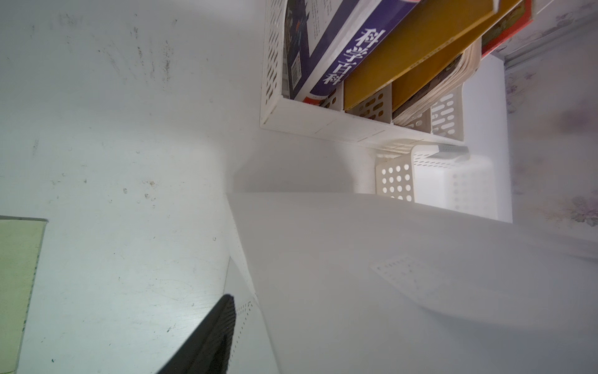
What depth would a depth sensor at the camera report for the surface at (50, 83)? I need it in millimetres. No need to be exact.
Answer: 223
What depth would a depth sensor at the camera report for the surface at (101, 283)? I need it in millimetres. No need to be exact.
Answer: 228
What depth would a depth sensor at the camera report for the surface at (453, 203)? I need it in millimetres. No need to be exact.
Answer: 435
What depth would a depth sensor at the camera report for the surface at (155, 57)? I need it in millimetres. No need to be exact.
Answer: 263
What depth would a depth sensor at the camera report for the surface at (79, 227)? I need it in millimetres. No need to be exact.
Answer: 224
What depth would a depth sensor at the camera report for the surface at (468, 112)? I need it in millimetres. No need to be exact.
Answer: 516
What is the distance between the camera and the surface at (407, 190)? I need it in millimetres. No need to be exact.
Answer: 316
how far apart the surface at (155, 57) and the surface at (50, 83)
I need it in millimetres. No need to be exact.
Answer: 107
